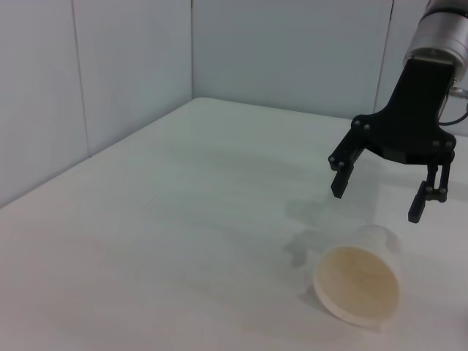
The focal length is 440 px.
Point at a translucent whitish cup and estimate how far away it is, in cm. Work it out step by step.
Location: (356, 281)
Edge pixels: (313, 275), (398, 277)
Span in pixels = sqrt((398 - 313)^2 + (277 - 275)^2) = 85 px
True span ≈ 7.5 cm
Depth = focal length * true span / span in pixels = 440 * 7.5 / 85 = 38.8 cm
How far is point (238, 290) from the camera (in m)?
0.415
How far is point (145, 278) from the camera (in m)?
0.423
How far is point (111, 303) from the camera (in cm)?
39.1
